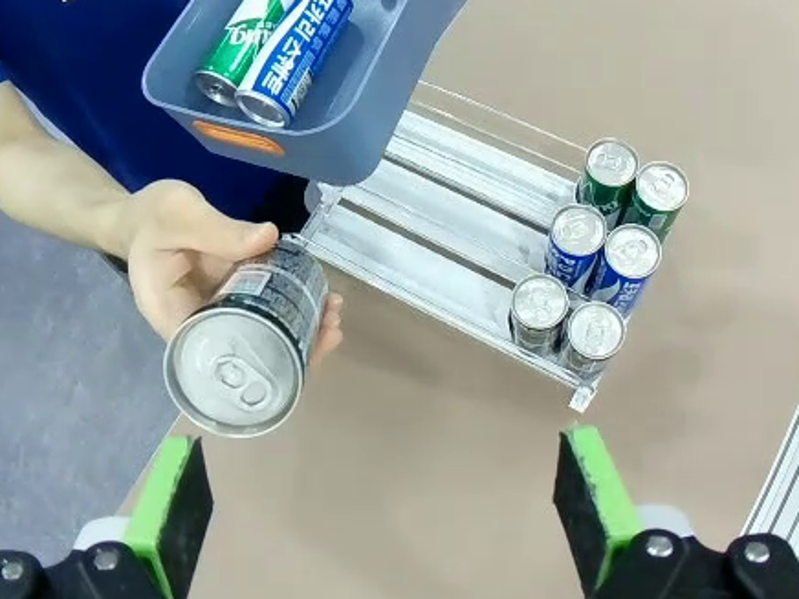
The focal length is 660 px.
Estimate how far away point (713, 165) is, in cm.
72.4
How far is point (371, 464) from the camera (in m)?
0.665
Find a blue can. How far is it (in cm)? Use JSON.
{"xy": [273, 88], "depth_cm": 52.3}
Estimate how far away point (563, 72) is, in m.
0.805
